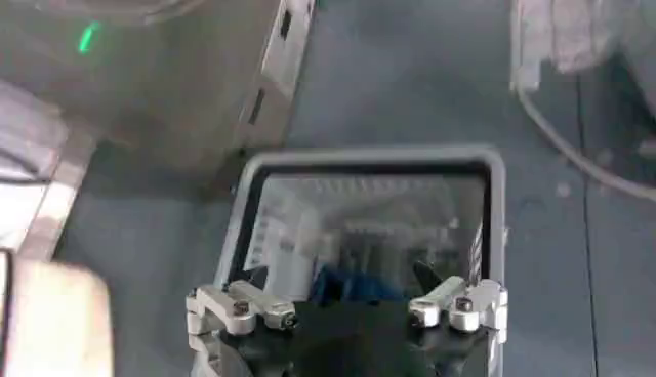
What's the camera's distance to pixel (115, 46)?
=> 412 mm.
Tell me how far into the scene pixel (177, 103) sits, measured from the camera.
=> 497 mm.
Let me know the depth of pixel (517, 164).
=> 476 mm.
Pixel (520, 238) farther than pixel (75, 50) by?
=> 61 mm.
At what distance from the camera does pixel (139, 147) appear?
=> 464 mm.
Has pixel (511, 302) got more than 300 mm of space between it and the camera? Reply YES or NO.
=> YES.
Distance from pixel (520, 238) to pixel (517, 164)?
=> 106 mm.
